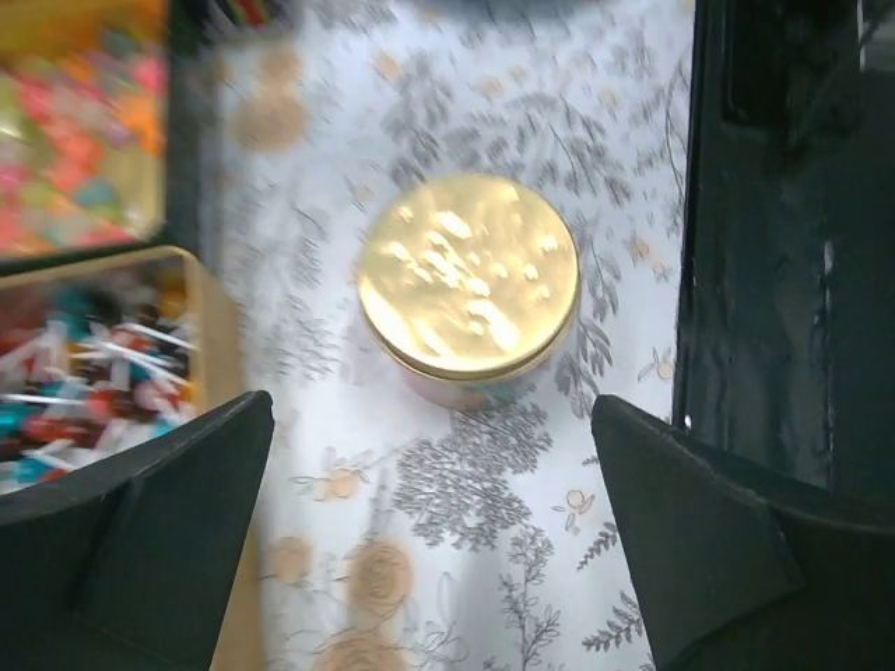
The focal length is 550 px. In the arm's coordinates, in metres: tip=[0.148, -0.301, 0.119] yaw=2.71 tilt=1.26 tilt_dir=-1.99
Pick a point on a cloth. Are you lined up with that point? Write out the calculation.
Cloth: pixel (437, 538)
Where the gripper would land, going straight down: (444, 467)
Error right in the image: about -0.003 m
Error up in the image: about -0.030 m
Image right, in the arm's axes = (cos(yaw), sin(yaw)) = (cos(2.71), sin(2.71)) = (-0.908, 0.418)
Image up, in the arm's axes = (-sin(yaw), cos(yaw)) = (-0.418, -0.908)
Move = error right * image right + error up * image up = -0.003 * (-0.908, 0.418) + (-0.030) * (-0.418, -0.908) = (0.015, 0.026) m
Goal = tip + move = (0.148, -0.301) + (0.015, 0.026) = (0.163, -0.275) m
Length of the move = sqrt(0.015^2 + 0.026^2) = 0.030 m
Lined up (within 0.02 m)? 0.030 >= 0.02, so no
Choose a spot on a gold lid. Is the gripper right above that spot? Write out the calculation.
Gold lid: pixel (467, 269)
Where the gripper would land, going straight down: (444, 467)
Error right in the image: about 0.011 m
Error up in the image: about 0.059 m
Image right, in the arm's axes = (cos(yaw), sin(yaw)) = (cos(2.71), sin(2.71)) = (-0.908, 0.418)
Image up, in the arm's axes = (-sin(yaw), cos(yaw)) = (-0.418, -0.908)
Move = error right * image right + error up * image up = 0.011 * (-0.908, 0.418) + 0.059 * (-0.418, -0.908) = (-0.035, -0.049) m
Goal = tip + move = (0.148, -0.301) + (-0.035, -0.049) = (0.113, -0.350) m
Length of the move = sqrt((-0.035)^2 + (-0.049)^2) = 0.060 m
Lined up (within 0.02 m)? 0.060 >= 0.02, so no
